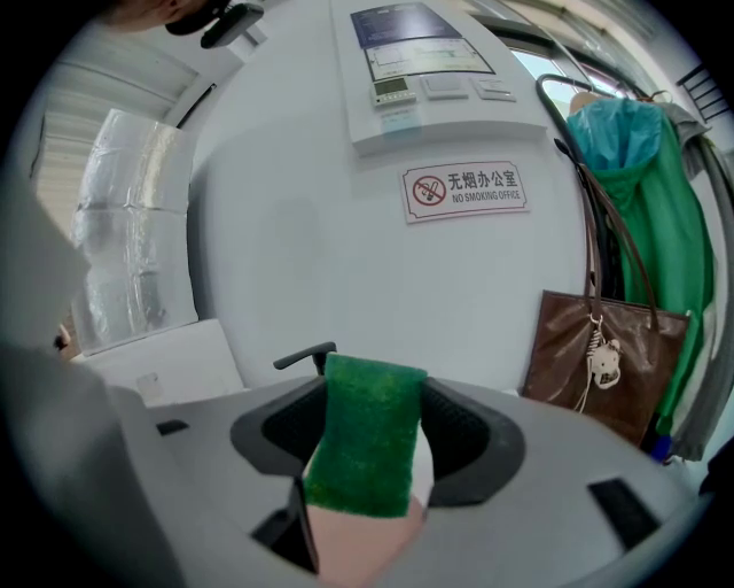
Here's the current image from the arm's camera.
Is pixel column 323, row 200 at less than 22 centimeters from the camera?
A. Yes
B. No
B. No
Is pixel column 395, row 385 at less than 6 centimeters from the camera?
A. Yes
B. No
B. No
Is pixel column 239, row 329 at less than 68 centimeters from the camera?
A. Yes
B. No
A. Yes
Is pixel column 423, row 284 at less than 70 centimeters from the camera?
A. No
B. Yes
B. Yes
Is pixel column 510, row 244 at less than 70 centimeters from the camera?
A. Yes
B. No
A. Yes
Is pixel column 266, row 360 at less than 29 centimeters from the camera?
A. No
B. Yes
A. No
